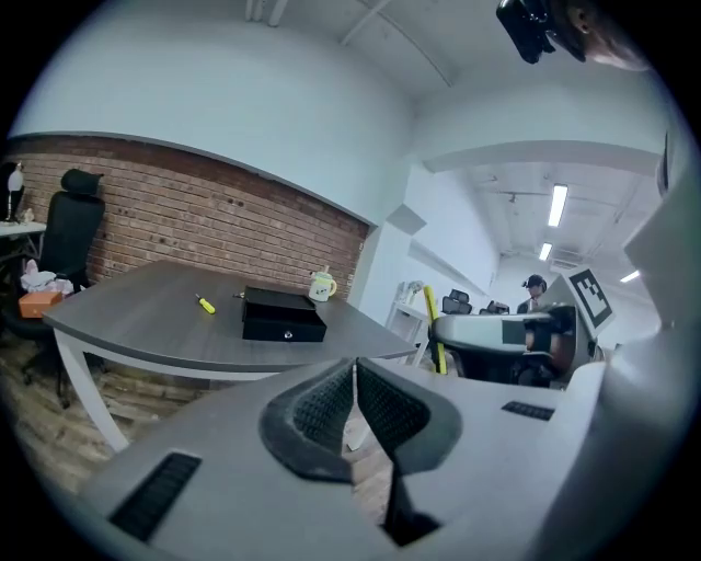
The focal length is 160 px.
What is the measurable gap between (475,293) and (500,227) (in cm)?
188.5

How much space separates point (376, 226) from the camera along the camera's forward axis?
4.638ft

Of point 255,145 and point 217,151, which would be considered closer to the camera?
point 217,151

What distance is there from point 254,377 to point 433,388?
39.4 cm

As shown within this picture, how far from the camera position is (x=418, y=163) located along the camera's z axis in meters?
1.24

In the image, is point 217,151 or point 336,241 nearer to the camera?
point 217,151

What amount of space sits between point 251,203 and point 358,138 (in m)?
0.97

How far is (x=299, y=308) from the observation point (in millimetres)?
547

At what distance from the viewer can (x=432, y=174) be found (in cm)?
135.9

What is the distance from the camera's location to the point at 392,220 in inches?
54.12

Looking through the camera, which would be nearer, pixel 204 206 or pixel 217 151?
pixel 217 151

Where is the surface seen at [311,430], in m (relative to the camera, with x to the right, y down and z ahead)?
(-0.019, 0.074, 0.063)

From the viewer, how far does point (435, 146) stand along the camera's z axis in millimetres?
1156

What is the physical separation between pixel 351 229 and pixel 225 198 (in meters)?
0.98

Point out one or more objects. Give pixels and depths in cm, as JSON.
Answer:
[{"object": "box", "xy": [282, 316], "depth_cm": 52.1}]

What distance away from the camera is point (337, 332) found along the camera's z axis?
1.984 feet

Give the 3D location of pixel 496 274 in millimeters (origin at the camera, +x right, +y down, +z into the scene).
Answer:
(5092, -142, 4664)

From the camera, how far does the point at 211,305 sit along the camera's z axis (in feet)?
1.50
